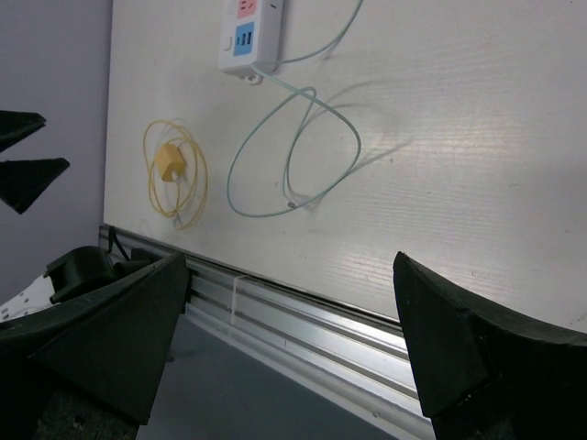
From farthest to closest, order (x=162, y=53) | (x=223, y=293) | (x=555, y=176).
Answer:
1. (x=162, y=53)
2. (x=223, y=293)
3. (x=555, y=176)

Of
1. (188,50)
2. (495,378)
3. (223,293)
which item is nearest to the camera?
(495,378)

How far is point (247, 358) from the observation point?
447 mm

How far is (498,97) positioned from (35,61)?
0.820 meters

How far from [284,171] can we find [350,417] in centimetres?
25.9

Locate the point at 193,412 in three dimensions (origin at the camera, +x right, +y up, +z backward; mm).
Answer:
(-161, -291, -533)

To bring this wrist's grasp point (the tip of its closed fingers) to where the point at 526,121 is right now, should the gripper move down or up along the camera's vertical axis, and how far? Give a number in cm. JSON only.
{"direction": "up", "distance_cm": 8.5}

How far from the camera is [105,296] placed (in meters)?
0.097

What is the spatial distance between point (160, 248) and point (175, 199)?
0.096 meters

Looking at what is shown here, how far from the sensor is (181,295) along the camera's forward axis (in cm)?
14.3

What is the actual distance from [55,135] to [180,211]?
0.385m

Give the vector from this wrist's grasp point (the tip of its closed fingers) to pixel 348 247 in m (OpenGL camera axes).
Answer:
(0.052, -0.010, -0.196)

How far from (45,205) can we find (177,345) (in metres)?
0.428

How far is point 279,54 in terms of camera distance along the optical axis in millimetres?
412

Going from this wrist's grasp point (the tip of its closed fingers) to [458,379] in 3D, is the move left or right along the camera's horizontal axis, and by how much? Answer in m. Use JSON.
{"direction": "right", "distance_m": 0.043}

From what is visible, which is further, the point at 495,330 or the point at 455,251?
the point at 455,251

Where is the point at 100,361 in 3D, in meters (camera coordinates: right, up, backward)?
(-0.049, -0.035, -0.087)

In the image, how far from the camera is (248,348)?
44.6cm

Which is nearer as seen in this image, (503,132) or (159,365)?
(159,365)

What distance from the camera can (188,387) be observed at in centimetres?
54.3

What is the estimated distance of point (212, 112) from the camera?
1.654 feet

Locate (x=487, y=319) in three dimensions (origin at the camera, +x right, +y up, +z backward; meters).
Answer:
(0.042, -0.023, -0.080)

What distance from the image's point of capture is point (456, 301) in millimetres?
93

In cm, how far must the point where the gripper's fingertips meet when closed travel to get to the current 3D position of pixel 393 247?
18.5

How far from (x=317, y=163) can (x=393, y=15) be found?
150 millimetres

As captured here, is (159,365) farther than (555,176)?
No

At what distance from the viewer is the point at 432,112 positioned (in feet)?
0.949
